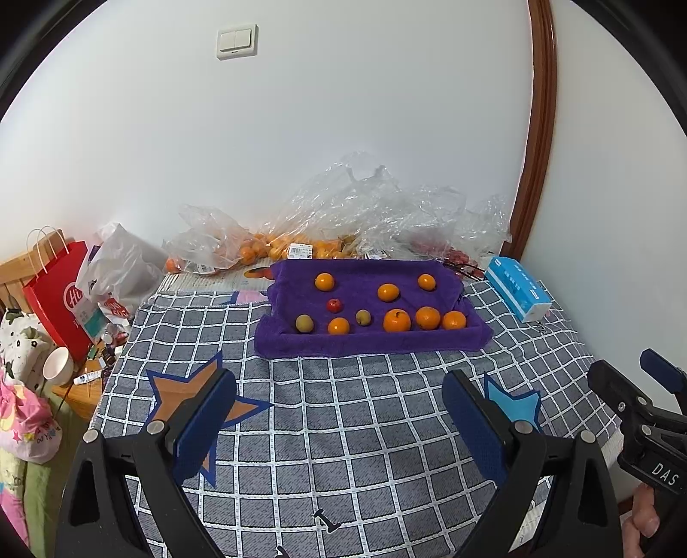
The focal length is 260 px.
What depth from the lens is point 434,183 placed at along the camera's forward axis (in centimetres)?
59.7

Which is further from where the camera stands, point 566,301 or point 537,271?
point 537,271

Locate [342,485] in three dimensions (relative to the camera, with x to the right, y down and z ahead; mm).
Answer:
(3, 198, 227)

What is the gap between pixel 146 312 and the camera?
0.403 m

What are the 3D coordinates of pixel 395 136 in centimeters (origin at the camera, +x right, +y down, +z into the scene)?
(13.0, -37.3, 51.8)

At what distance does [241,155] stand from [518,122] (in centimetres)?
74.3

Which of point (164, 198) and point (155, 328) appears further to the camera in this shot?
point (164, 198)

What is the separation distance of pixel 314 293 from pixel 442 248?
293mm

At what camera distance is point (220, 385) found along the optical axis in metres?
0.093

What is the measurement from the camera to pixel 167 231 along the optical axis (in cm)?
57.4

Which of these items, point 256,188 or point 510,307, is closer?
point 510,307

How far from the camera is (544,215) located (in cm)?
56.8

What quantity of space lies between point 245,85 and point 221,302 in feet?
1.528

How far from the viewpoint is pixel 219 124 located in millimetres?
445

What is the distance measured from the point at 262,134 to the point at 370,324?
1.517 feet

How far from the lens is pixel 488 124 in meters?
0.498

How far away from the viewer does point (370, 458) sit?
9.95 inches

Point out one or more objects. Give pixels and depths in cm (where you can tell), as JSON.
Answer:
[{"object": "purple towel", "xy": [369, 341], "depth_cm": 36.9}, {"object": "white bowl", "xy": [58, 365]}, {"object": "small red fruit", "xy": [334, 305], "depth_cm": 43.7}, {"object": "blue tissue pack", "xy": [518, 292], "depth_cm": 44.8}, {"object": "red paper bag", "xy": [58, 296]}]
